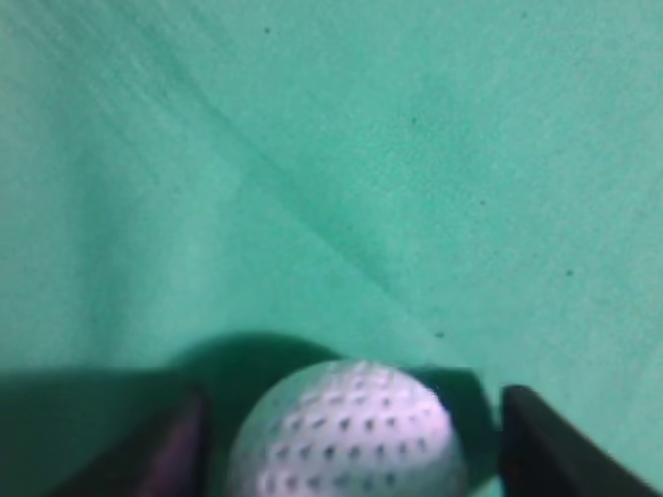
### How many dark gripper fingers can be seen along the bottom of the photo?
Two fingers

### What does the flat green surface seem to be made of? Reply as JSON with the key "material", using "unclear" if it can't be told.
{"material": "unclear"}

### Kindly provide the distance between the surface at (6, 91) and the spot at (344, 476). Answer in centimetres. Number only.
10.9

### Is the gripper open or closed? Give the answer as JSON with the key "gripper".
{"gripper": "open"}

